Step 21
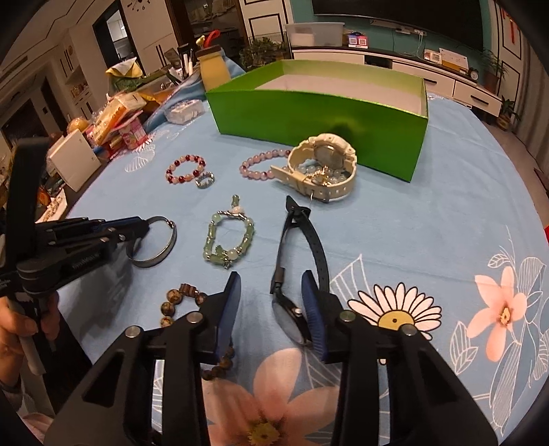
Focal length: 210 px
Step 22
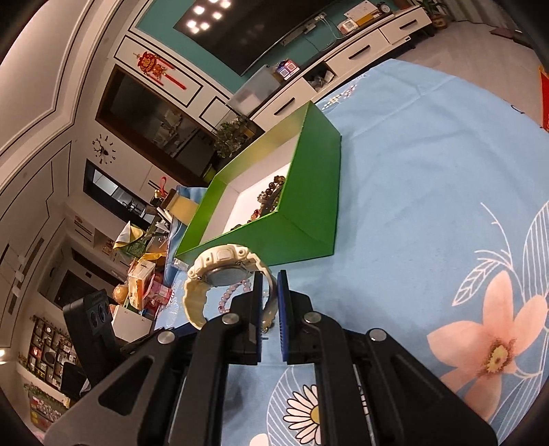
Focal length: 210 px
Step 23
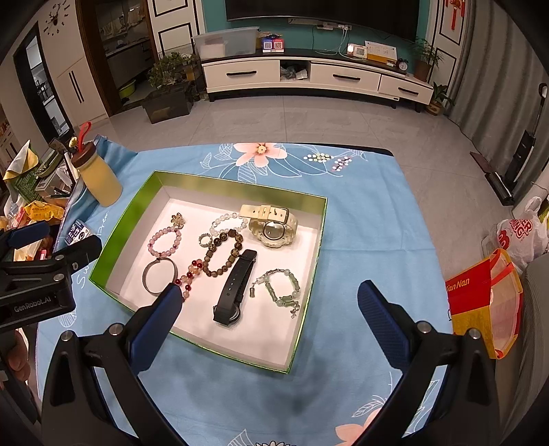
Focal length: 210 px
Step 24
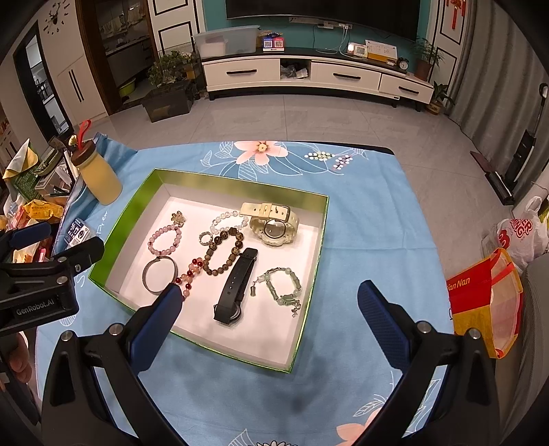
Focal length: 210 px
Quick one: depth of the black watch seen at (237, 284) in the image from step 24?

The black watch seen at (237, 284) in the image from step 24 sits about 24.2 centimeters away.

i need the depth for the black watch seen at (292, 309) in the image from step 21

10.3 centimeters, roughly.

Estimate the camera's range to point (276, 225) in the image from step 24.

About 29.2 centimeters.

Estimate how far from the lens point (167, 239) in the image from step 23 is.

Point (167, 239) in the image from step 23 sits about 31.1 centimeters away.

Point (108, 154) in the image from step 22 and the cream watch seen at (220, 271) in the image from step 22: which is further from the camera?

I'd go with point (108, 154) in the image from step 22.

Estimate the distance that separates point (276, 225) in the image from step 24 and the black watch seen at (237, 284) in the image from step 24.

Just about 9.9 centimeters.

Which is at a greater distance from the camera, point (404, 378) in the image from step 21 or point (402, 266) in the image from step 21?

That's point (402, 266) in the image from step 21.

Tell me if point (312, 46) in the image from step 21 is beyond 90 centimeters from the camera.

yes

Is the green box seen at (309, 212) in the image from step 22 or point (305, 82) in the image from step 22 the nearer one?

The green box seen at (309, 212) in the image from step 22 is the nearer one.

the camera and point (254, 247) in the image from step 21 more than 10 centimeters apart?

yes

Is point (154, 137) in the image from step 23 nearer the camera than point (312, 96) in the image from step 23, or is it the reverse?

Point (154, 137) in the image from step 23 is in front.

